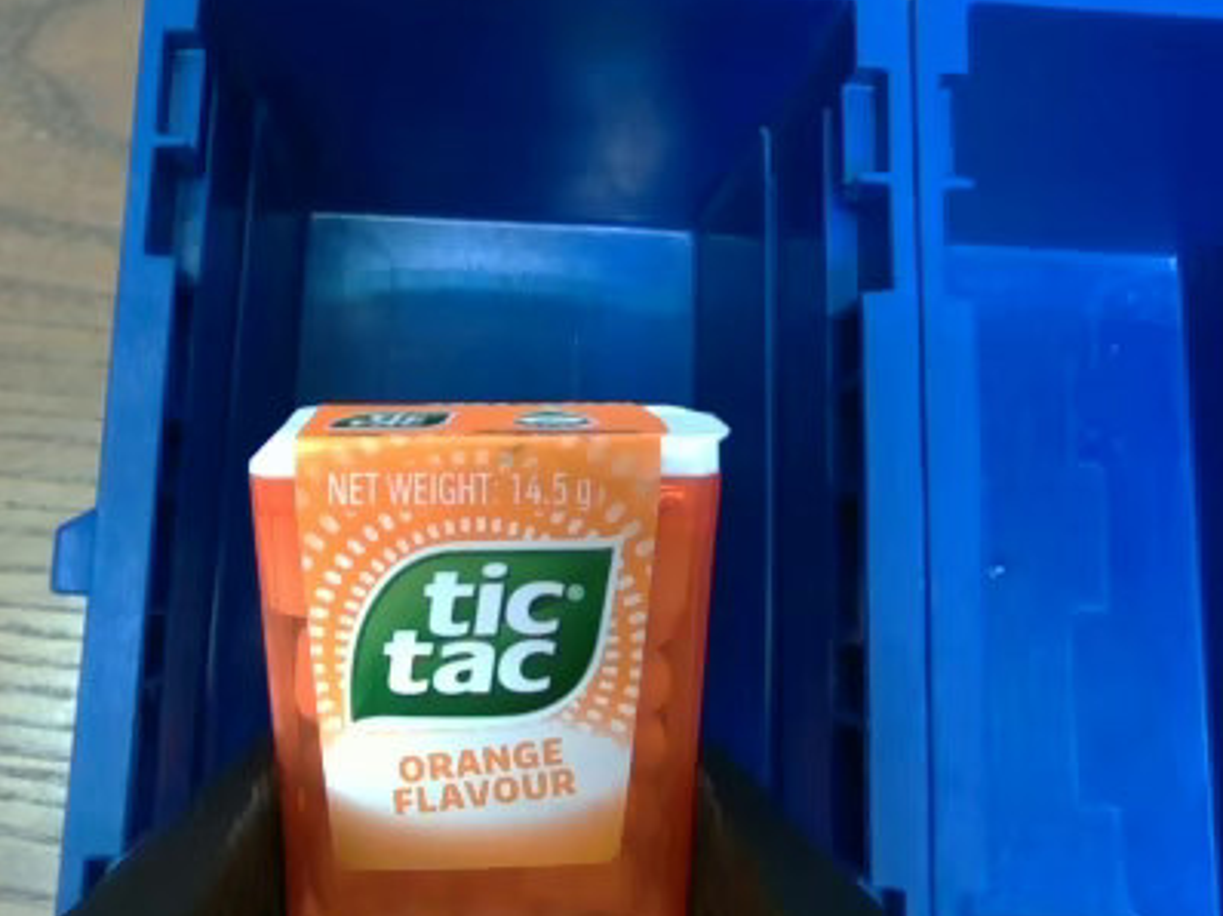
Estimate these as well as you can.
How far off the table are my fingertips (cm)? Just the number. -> 10.2
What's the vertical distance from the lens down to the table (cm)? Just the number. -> 20.3
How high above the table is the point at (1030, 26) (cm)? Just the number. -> 7.7
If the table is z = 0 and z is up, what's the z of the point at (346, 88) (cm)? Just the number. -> 5.4
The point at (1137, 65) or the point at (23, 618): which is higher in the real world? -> point at (1137, 65)
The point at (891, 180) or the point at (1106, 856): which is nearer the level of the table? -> point at (1106, 856)
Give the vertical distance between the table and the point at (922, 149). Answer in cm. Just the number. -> 8.6
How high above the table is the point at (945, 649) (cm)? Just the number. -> 8.6
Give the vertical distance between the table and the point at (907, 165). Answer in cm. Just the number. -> 8.6
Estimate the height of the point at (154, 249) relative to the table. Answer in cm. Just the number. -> 8.4
